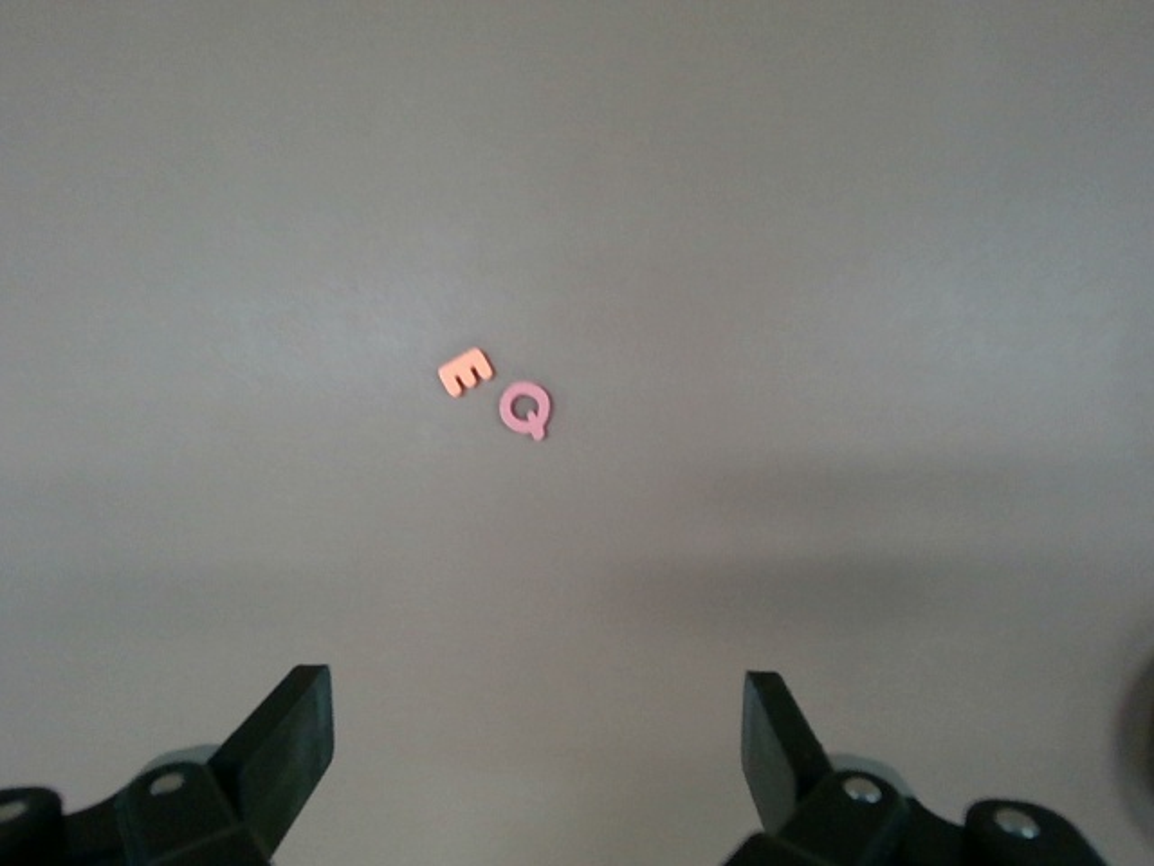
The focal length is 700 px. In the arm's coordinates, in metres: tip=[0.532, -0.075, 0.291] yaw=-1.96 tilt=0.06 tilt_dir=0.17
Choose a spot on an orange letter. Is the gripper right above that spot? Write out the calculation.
Orange letter: pixel (462, 374)
Spot straight below the gripper: (582, 517)
Error right in the image ≈ -0.076 m
Error up in the image ≈ 0.095 m
Image right, in the arm's axes = (cos(yaw), sin(yaw)) = (cos(-1.96), sin(-1.96)) = (-0.379, -0.925)
Image up, in the arm's axes = (-sin(yaw), cos(yaw)) = (0.925, -0.379)
Move = error right * image right + error up * image up = -0.076 * (-0.379, -0.925) + 0.095 * (0.925, -0.379) = (0.117, 0.034) m
New position = tip + move = (0.532, -0.075) + (0.117, 0.034) = (0.649, -0.041) m
Length of the move = sqrt(0.117^2 + 0.034^2) = 0.122 m
Lined up (within 0.02 m)? 0.122 >= 0.02, so no
